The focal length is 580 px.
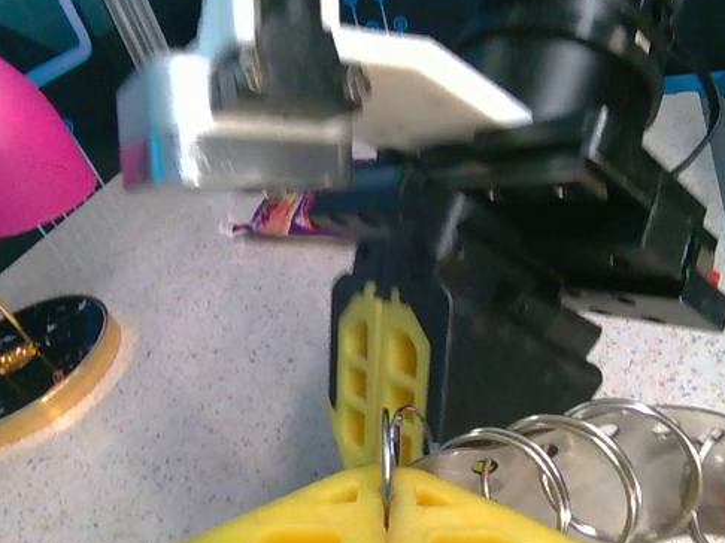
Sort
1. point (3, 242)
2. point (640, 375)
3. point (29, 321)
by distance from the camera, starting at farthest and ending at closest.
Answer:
point (3, 242)
point (29, 321)
point (640, 375)

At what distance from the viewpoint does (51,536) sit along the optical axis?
346 mm

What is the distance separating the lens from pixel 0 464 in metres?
0.406

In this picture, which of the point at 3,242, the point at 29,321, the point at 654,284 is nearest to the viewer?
the point at 654,284

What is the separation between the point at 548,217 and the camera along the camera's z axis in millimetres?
133

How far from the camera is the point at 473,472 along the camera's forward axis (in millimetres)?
113

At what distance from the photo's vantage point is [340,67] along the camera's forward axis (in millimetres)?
107

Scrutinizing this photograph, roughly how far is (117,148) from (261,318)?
0.467 m

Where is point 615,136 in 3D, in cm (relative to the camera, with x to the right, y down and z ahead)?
(4.7, -2.5, 10.6)

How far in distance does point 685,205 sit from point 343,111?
0.244ft

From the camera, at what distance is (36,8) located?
0.691 metres

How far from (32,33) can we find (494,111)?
0.736 m

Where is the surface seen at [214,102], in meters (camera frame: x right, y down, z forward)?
(-0.026, -0.029, 0.102)

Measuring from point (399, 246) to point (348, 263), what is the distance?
0.353 m

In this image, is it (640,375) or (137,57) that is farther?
(137,57)

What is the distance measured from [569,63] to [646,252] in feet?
0.173

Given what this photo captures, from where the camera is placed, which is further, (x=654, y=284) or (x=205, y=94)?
(x=654, y=284)

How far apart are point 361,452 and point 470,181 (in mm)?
74

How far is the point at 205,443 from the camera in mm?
373

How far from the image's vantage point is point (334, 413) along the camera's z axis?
160 mm

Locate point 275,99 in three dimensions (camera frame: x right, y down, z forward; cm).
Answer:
(-1.5, -3.0, 10.2)

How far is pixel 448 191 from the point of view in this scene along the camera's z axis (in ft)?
0.432

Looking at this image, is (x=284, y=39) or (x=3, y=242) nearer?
(x=284, y=39)
